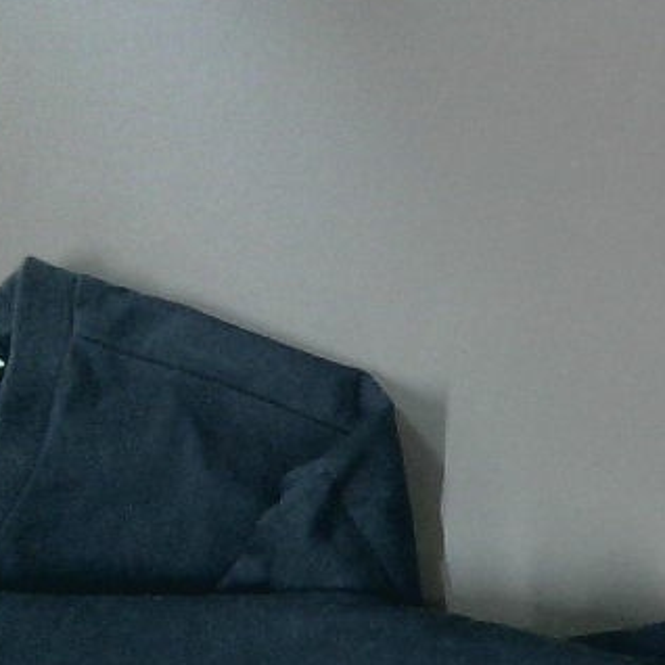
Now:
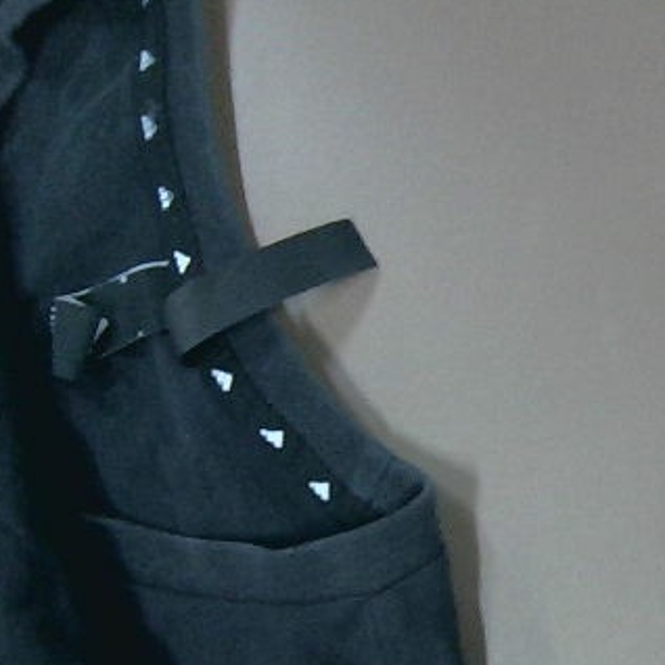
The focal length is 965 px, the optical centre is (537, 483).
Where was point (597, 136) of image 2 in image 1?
[554, 219]
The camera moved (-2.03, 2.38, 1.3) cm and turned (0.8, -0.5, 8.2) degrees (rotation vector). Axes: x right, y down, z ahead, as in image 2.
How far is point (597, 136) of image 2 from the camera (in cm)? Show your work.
Same point in image 1: (554, 219)
Lens distortion: small
With the camera's turn undone = (554, 219) rotated by (-0.8, 0.5, -8.2) degrees = (526, 233)
Parallax in y = 233 - 136 = 97 px
Pixels from centre = 233 - 483 = -250 px
Depth = (focal length * move down - pixels from centre * move ahead) / parallax = (965 * 2.38 - (-250) * 1.3) / 97 = (2296.7 - (-325)) / 97 = 2621.7 / 97 = 27.0 cm
